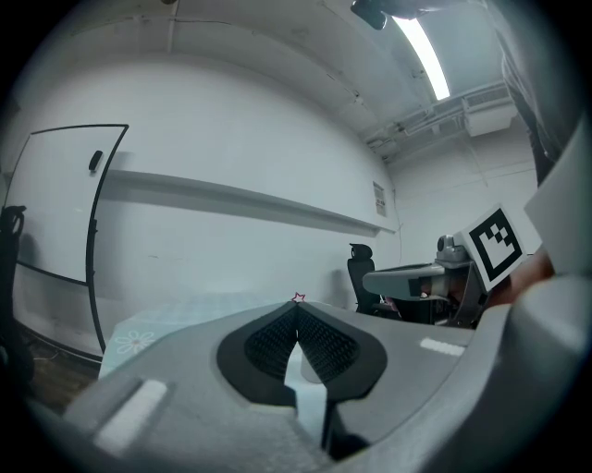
the spot at 247,270 camera distance	1.02 m
the spot at 361,233 depth	1.93 m
real distance the spot at 247,270 to the spot at 305,186	0.88 m
straight-line distance the spot at 361,233 to the spot at 402,229	1.15 m
the spot at 284,169 or the spot at 402,229 nearer camera	the spot at 284,169
nearer item, the spot at 305,186 vs the spot at 252,300	the spot at 252,300
camera-to-spot at 324,188 distance	1.36 m
